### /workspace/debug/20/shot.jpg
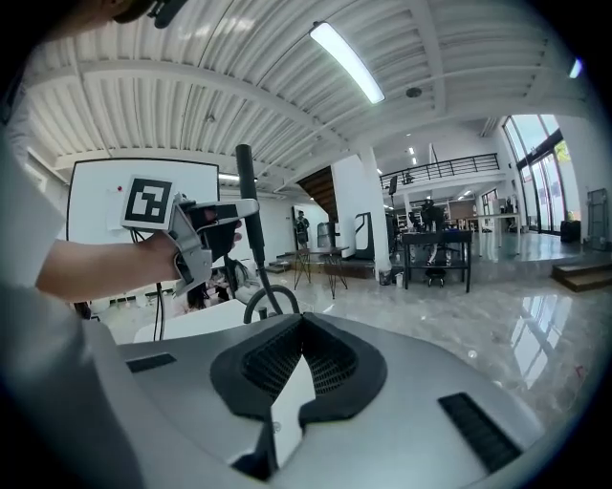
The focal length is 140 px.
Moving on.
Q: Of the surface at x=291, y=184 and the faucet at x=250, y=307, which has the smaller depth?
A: The faucet at x=250, y=307.
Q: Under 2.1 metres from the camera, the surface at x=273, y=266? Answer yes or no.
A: No.
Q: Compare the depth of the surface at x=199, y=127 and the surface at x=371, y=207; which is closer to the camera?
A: The surface at x=199, y=127.
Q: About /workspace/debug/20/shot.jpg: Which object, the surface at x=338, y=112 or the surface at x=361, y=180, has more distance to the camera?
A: The surface at x=361, y=180.
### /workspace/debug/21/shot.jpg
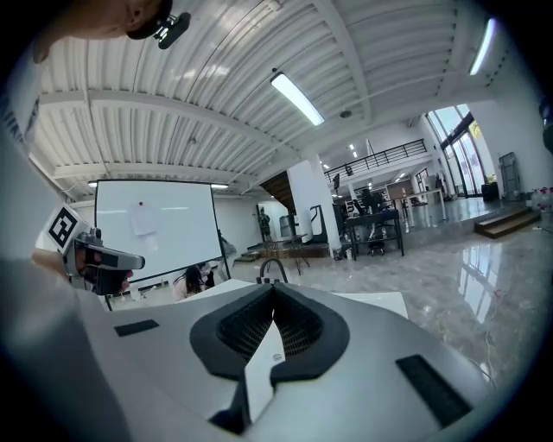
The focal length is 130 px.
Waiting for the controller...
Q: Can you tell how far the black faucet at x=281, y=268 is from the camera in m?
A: 0.89 metres.
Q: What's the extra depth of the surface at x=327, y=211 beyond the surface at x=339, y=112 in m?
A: 1.07 metres.
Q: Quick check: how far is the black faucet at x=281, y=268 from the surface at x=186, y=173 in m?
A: 3.35 metres.
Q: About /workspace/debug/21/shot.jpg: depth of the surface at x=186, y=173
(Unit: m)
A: 2.84 metres.
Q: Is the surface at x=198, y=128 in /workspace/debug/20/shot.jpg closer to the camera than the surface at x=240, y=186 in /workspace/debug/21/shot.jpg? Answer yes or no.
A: Yes.
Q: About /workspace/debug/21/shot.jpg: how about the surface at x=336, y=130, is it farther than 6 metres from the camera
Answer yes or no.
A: No.
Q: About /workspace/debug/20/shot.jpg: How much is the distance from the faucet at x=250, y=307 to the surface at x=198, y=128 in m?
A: 2.78 metres.
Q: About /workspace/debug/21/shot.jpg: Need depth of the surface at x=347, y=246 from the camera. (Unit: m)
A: 2.69 metres.
